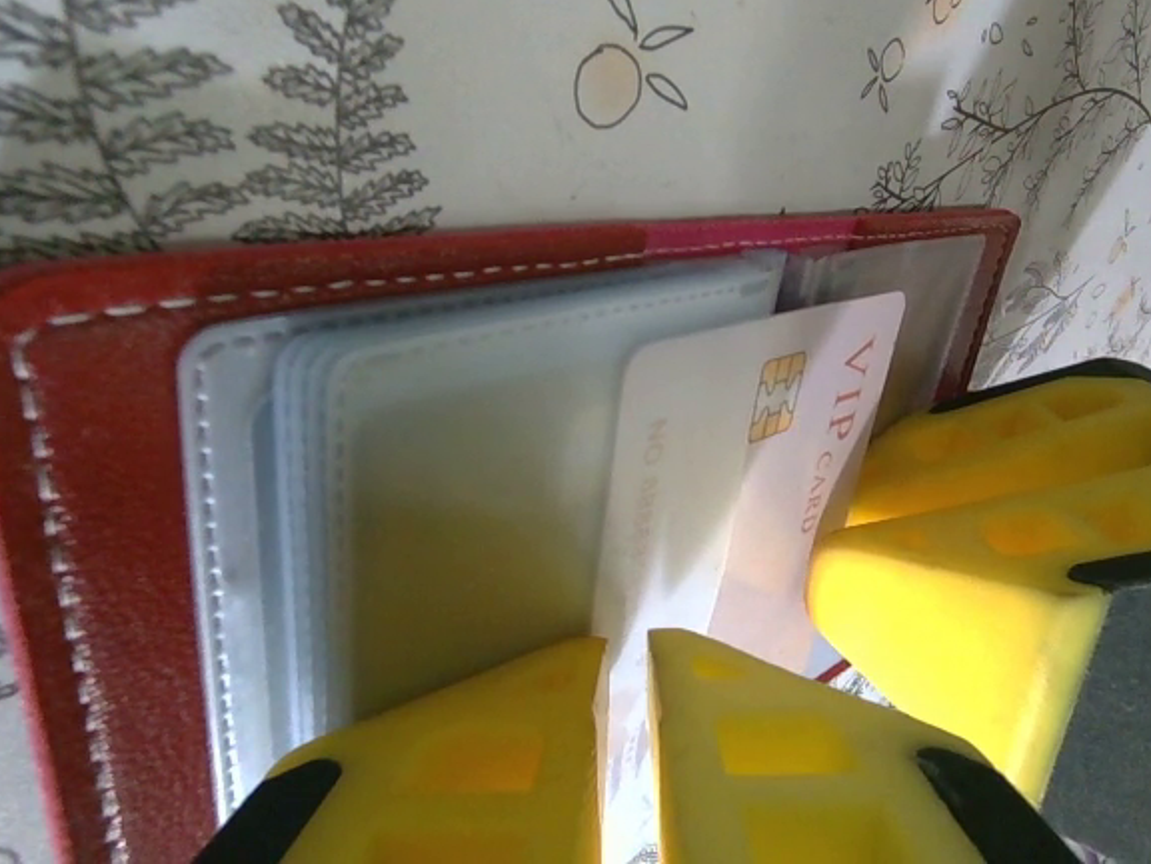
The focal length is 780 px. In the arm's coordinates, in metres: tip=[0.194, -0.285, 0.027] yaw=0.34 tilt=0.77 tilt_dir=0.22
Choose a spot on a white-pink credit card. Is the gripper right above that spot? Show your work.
White-pink credit card: at (766, 465)
Where the gripper would land: (586, 636)
Gap right in the picture: about 0.034 m
Gap up in the picture: about 0.010 m
Picture right, in the arm's axes = (cos(yaw), sin(yaw)) = (cos(0.34), sin(0.34)) = (0.943, 0.333)
Picture up, in the arm's axes = (-sin(yaw), cos(yaw)) = (-0.333, 0.943)
Move = gap right * picture right + gap up * picture up = 0.034 * (0.943, 0.333) + 0.010 * (-0.333, 0.943) = (0.029, 0.021) m
Target = tip + move = (0.194, -0.285) + (0.029, 0.021) = (0.223, -0.264) m
Length of the move = sqrt(0.029^2 + 0.021^2) = 0.036 m
Lined up (within 0.02 m)? 0.036 >= 0.02, so no
